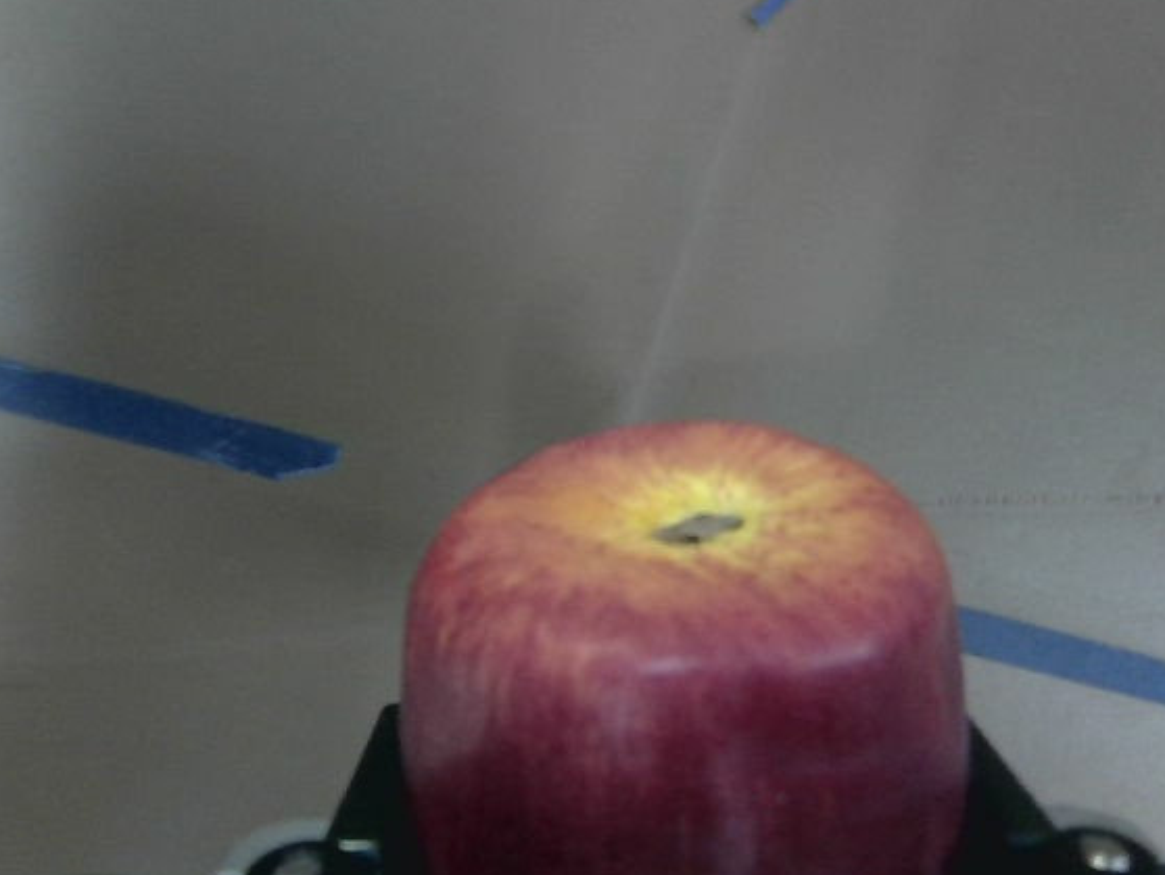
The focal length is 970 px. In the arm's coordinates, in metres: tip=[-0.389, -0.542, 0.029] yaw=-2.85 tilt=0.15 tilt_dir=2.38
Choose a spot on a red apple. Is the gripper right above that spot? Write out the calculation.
Red apple: pixel (683, 677)
Spot straight below the gripper: (640, 641)
Error right in the image ≈ -0.002 m
Error up in the image ≈ 0.029 m (as if seen from straight overhead; perspective puts the point's pixel below the landing spot)
Image right, in the arm's axes = (cos(yaw), sin(yaw)) = (cos(-2.85), sin(-2.85)) = (-0.958, -0.287)
Image up, in the arm's axes = (-sin(yaw), cos(yaw)) = (0.287, -0.958)
Move = error right × image right + error up × image up = -0.002 × (-0.958, -0.287) + 0.029 × (0.287, -0.958) = (0.010, -0.027) m
Goal = tip + move = (-0.389, -0.542) + (0.010, -0.027) = (-0.379, -0.569) m
Length of the move = √(0.010² + (-0.027)²) = 0.029 m
Lined up (within 0.02 m)? 0.029 ≥ 0.02, so no
